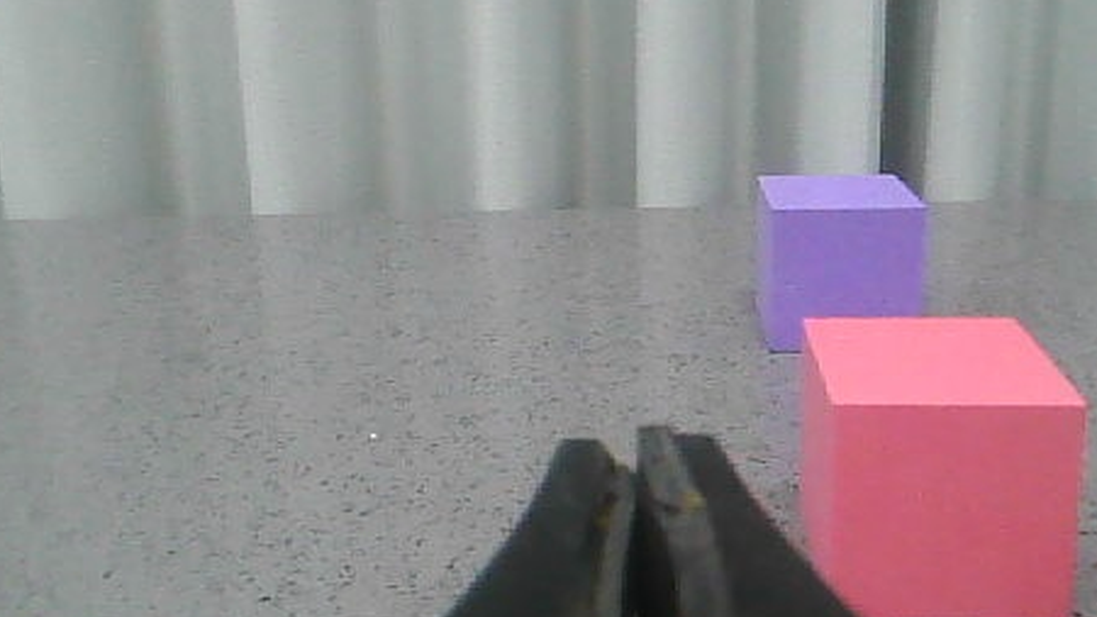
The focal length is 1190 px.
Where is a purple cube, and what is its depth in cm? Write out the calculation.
Location: (842, 237)
Edges: (759, 263), (922, 263)
Span in pixels = 922 - 759 = 163 px
Physical span ~ 6.5 cm
Depth = focal length * physical span / span in pixels = 1190 * 6.5 / 163 = 47.5 cm
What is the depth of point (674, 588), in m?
0.092
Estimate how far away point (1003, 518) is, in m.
0.290
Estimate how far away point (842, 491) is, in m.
0.291
